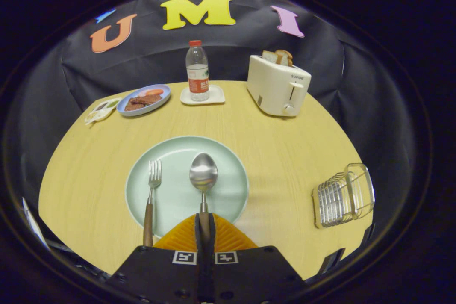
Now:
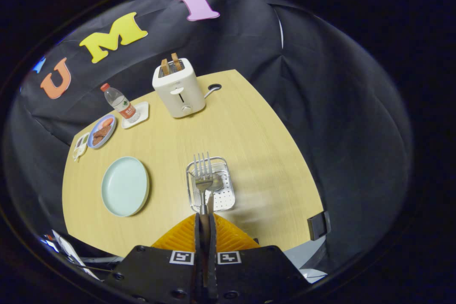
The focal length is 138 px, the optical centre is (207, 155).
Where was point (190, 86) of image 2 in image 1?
[305, 87]
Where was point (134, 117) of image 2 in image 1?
[203, 96]
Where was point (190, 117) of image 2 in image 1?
[283, 119]
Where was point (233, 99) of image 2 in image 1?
[314, 116]
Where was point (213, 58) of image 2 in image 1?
hidden
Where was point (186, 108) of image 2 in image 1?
[289, 107]
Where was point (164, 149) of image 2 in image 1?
[257, 145]
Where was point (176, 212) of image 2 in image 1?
[280, 234]
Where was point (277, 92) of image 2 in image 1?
hidden
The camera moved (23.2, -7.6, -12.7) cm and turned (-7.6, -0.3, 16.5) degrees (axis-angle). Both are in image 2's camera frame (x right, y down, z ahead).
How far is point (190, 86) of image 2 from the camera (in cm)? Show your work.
Same point in image 1: (305, 87)
Lens distortion: too large to triangulate
Depth by eye ≈ 34.2 cm
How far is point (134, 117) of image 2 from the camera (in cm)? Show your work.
Same point in image 1: (203, 96)
Lens distortion: too large to triangulate
Depth by eye ≈ 50.1 cm
